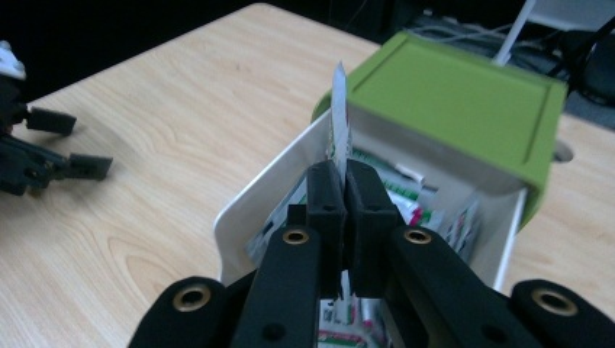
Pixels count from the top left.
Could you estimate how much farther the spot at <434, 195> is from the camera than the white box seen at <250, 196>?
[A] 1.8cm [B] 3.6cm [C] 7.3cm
[B]
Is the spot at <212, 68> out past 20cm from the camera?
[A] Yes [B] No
[A]
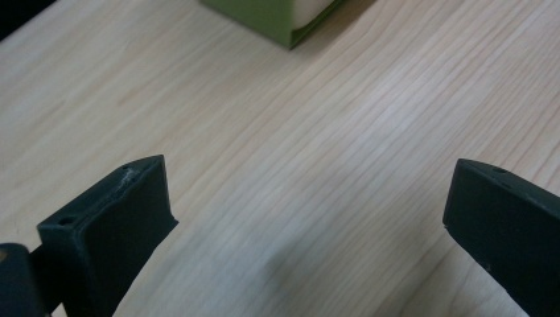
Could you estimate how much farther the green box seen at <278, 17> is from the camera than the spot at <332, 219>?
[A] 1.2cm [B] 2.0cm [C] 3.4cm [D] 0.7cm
[C]
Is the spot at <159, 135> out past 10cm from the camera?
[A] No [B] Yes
[B]
